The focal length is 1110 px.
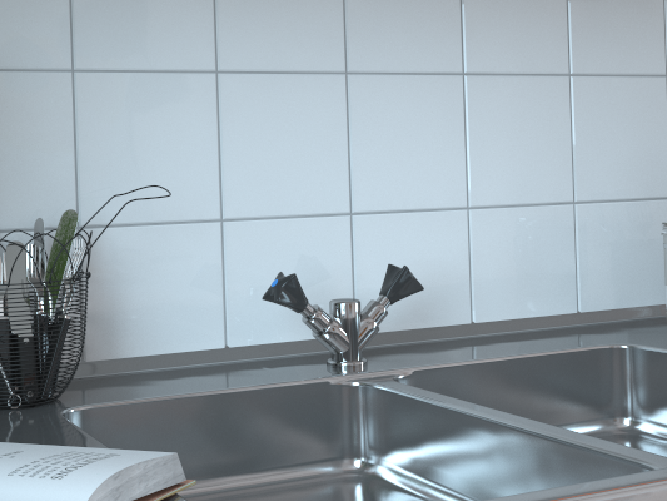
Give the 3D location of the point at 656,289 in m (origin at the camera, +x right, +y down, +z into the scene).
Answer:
(0.48, 0.06, 1.74)

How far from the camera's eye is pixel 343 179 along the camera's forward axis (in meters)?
1.47

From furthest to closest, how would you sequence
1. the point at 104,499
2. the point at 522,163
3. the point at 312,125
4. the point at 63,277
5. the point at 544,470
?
the point at 522,163
the point at 312,125
the point at 63,277
the point at 544,470
the point at 104,499

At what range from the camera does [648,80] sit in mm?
1720

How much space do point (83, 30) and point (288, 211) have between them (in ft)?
1.15

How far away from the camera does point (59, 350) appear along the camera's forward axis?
115 cm

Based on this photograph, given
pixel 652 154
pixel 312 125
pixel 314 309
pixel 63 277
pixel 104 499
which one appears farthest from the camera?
pixel 652 154

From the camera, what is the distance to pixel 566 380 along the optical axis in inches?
56.7

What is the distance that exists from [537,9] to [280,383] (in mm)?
710

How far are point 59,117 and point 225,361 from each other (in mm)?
365

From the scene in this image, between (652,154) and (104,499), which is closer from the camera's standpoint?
(104,499)

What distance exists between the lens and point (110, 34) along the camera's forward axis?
4.27 ft

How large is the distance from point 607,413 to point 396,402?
1.22 feet

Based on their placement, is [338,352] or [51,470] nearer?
[51,470]

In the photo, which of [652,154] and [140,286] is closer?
[140,286]

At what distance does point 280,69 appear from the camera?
1.42 metres

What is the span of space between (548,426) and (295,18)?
644mm

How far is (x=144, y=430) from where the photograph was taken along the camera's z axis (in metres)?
1.17

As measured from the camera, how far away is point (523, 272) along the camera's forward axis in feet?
5.31

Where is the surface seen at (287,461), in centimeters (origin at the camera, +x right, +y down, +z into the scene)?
(-5, 23, 125)

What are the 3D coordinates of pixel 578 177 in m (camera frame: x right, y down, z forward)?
(0.36, -0.11, 1.66)

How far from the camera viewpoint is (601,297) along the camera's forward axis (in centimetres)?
169

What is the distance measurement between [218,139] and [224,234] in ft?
0.39
